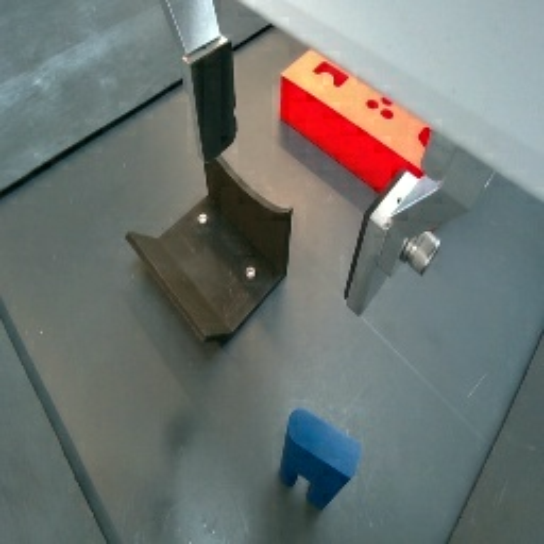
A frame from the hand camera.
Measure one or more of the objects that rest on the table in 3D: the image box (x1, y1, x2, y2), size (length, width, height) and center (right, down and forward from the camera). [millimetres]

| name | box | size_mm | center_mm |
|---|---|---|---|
| blue plastic block | [280, 408, 361, 510] | [39, 18, 100] | [26, 98, 218] |
| black plastic holder | [128, 159, 293, 340] | [119, 102, 63] | [-62, -17, 318] |

